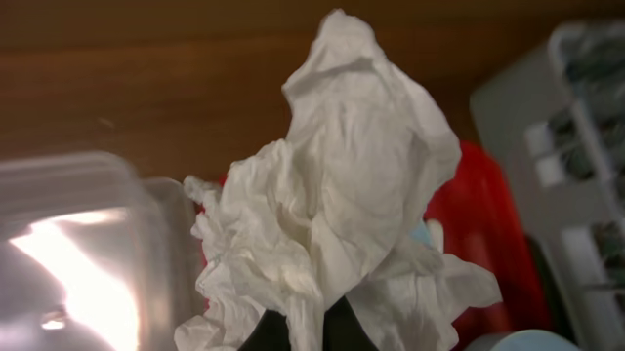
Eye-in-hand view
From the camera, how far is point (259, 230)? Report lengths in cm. 11 cm.
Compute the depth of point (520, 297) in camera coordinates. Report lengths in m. 0.30 m.
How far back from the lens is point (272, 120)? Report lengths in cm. 33 cm.
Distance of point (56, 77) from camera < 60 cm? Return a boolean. True
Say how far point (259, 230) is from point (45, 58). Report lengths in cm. 35 cm.
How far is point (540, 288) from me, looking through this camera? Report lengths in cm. 30 cm.
